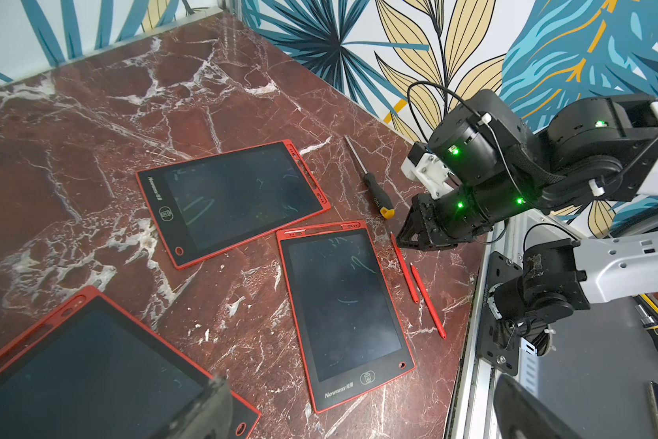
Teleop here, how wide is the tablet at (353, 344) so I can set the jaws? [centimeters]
roughly 14.2 cm
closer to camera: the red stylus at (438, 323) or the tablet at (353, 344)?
the tablet
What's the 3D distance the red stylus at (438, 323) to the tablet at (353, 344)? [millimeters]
roughly 141 mm
